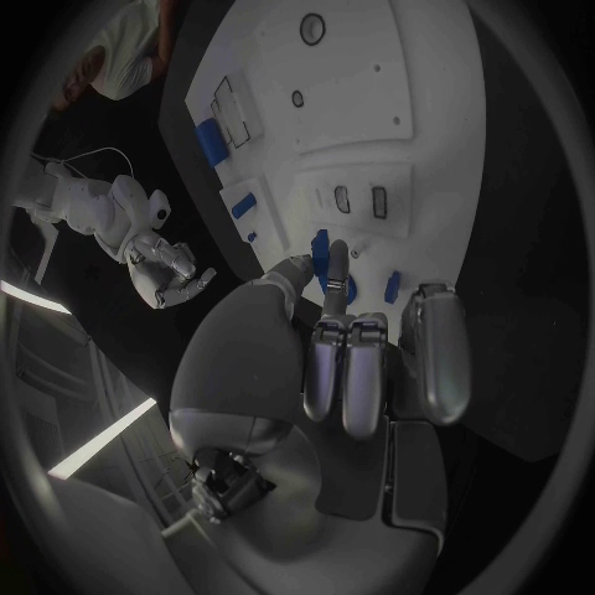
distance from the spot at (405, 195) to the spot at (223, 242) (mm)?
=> 522 millimeters
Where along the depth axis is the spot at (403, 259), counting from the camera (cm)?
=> 14.2 centimeters
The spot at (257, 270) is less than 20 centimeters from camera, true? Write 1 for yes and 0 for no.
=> 0
